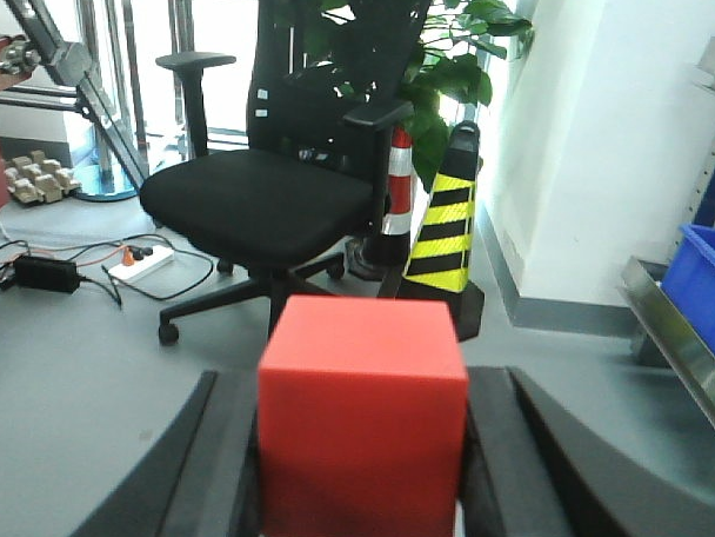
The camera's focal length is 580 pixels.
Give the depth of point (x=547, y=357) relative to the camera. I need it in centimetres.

167.5 centimetres

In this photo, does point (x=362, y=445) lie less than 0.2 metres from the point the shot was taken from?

Yes

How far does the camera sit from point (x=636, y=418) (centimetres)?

149.5 centimetres

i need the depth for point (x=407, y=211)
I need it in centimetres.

194.1 centimetres

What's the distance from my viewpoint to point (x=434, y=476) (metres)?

0.091 metres

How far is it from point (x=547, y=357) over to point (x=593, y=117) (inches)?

26.4 inches

